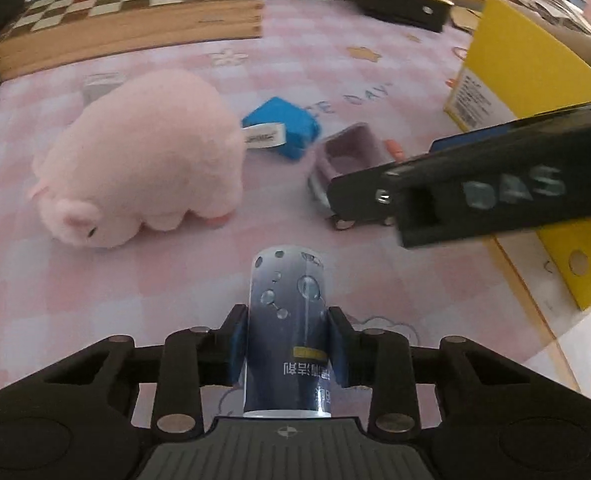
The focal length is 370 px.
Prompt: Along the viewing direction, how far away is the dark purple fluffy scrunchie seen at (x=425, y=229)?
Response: I can't tell, because I don't see any dark purple fluffy scrunchie.

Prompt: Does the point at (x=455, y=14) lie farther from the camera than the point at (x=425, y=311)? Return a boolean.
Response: True

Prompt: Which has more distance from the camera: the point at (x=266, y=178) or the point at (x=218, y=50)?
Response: The point at (x=218, y=50).

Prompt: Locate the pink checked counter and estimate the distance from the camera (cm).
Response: (x=0, y=284), 15.3 centimeters

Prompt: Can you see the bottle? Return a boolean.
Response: True

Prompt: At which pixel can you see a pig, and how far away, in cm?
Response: (x=144, y=160), 14.2 centimeters

